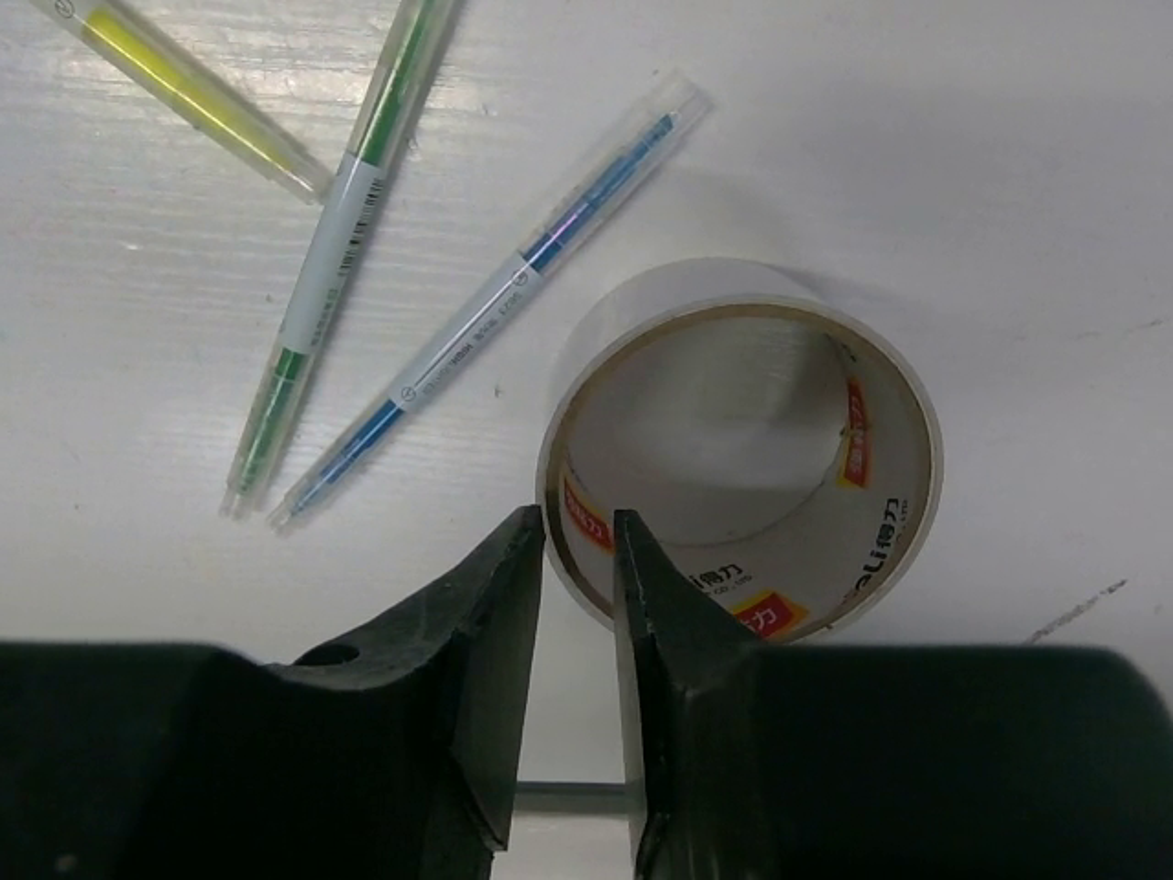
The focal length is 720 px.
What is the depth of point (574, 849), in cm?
24.6
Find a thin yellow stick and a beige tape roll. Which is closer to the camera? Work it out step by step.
Thin yellow stick: at (184, 74), depth ≈ 15.4 cm
Beige tape roll: at (734, 422), depth ≈ 18.9 cm
Comparison: 15.4 < 18.9
Closer to the camera: thin yellow stick
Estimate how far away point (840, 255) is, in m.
0.174
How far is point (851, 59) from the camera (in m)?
0.158
